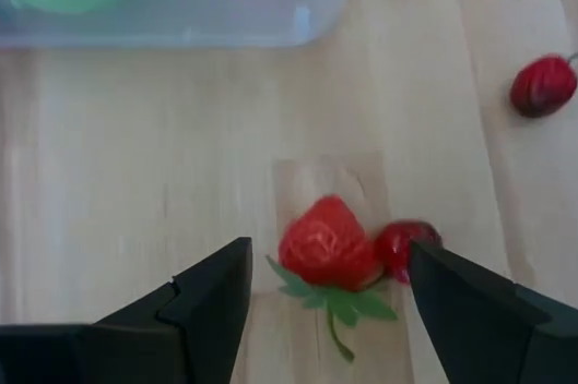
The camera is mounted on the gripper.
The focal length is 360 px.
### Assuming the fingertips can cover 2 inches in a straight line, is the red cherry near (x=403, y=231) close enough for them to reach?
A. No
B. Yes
B

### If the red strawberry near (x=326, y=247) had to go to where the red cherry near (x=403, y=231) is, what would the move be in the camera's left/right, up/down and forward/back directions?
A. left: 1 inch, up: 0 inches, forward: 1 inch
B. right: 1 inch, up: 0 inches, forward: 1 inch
B

